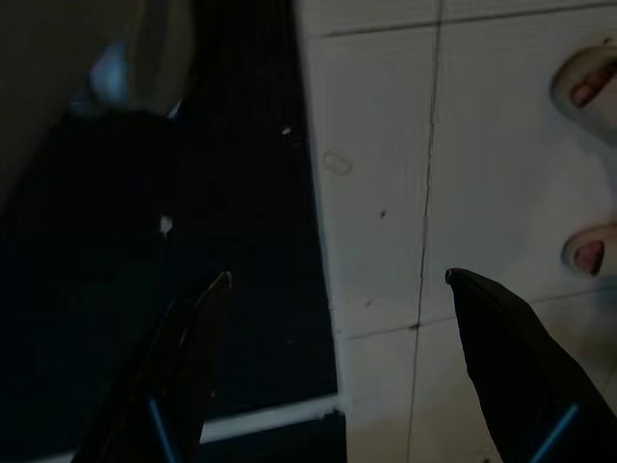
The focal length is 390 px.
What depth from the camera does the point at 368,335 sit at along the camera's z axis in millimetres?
649

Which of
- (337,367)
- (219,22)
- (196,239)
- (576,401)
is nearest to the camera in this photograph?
(576,401)

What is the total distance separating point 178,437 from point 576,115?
627 millimetres

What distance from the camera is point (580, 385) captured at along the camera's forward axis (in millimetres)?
68

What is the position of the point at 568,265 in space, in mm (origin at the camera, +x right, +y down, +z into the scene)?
(462, 69, 693)

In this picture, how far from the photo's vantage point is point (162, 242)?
0.477 meters

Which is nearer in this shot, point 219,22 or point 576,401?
point 576,401

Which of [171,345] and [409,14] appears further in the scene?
[409,14]

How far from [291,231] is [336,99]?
0.175 metres

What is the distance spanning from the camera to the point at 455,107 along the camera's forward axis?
517 millimetres

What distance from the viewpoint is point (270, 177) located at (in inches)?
18.85

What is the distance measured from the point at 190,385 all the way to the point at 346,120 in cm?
44.2

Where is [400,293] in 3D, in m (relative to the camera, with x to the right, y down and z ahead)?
(0.147, 0.107, 0.626)

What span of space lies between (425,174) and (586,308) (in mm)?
496

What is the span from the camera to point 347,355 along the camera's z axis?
0.658 metres

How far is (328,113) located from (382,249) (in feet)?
0.714

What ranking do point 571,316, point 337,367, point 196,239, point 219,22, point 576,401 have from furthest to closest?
point 571,316 > point 337,367 > point 196,239 > point 219,22 > point 576,401

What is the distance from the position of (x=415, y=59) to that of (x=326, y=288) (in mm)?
329

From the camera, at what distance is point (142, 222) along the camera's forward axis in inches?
18.22

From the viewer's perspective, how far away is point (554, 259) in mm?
678

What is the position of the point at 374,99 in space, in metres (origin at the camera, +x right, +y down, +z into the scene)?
(0.082, -0.158, 0.484)

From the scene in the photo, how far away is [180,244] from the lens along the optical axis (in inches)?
18.98

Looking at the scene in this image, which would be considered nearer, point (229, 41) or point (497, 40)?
point (229, 41)
